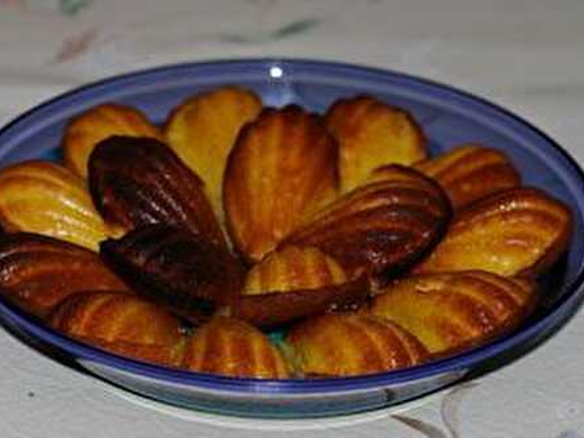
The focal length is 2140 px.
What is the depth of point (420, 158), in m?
1.02
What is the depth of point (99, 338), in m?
0.86
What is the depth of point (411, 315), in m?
0.89
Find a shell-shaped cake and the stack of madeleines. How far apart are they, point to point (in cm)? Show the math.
Shell-shaped cake: at (455, 307), depth ~ 88.1 cm
Stack of madeleines: at (272, 240), depth ~ 94.3 cm
Gap across the image ~ 8.0 cm
Depth gap = 94.3 - 88.1 = 6.2 cm
Total distance = sqrt(gap across the image**2 + depth gap**2) = sqrt(8.0**2 + 6.2**2) = 10.1 cm
